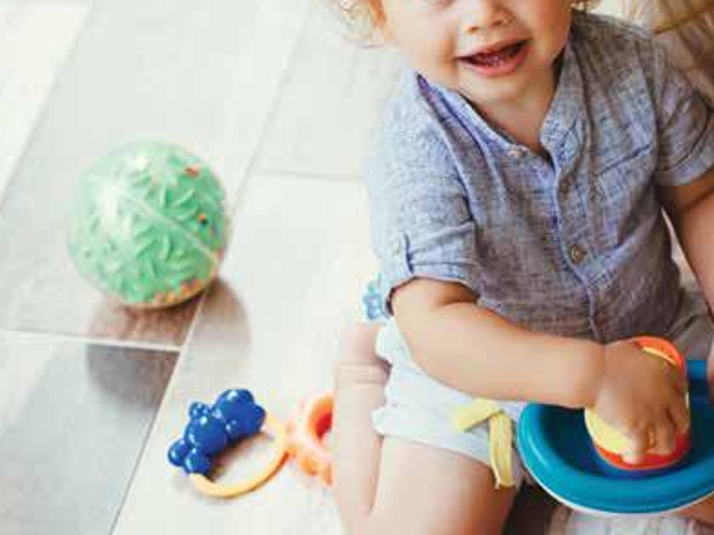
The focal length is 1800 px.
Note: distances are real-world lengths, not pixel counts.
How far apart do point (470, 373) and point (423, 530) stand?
174mm

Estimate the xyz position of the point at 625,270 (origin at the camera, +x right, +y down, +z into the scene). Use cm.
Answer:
(21, 0, 141)

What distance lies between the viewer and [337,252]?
1732 millimetres

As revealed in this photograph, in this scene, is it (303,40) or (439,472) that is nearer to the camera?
(439,472)

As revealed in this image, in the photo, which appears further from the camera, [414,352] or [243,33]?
[243,33]

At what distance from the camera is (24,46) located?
1980mm

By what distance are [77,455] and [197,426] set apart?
0.39 ft

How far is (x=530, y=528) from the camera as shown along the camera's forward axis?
150cm

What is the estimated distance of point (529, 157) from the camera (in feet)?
4.40

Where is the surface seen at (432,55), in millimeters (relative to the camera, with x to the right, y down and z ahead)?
(53, -150, 1270)

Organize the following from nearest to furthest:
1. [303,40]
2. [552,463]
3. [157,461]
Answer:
1. [552,463]
2. [157,461]
3. [303,40]

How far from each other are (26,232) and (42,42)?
0.28 meters

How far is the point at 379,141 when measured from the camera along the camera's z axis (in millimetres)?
1368

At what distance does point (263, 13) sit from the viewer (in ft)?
6.44

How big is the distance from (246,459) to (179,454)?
0.06m

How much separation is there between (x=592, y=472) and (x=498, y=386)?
109mm

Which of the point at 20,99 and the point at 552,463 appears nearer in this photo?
the point at 552,463

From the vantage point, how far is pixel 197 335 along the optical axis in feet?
5.52

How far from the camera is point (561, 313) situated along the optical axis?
1.42m

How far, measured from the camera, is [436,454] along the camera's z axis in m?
1.46

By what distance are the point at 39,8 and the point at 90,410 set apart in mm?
576

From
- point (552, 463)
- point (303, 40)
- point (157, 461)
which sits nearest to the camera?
point (552, 463)

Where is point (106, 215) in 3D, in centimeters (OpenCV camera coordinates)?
(-22, -5, 161)
